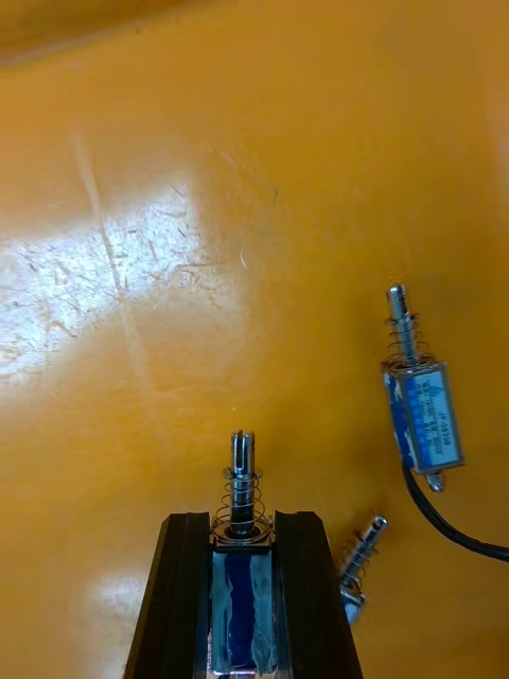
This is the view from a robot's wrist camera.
Prompt: I'd like the distance from the camera to the surface at (226, 27).
Response: It's 11.8cm away.

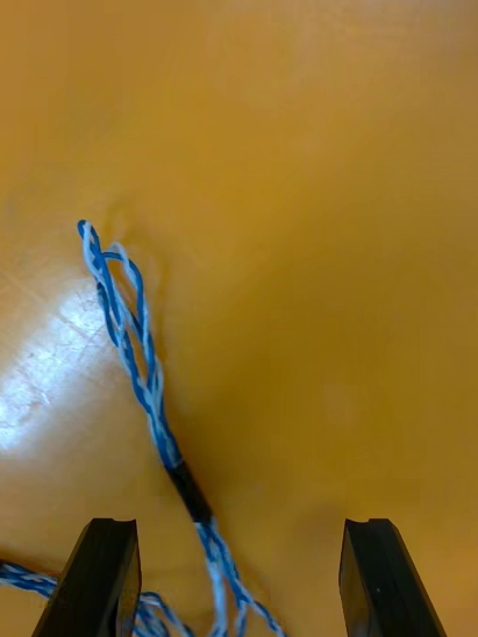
Prompt: I'd like the distance from the camera to the surface at (230, 591).
Response: It's 12.9cm away.

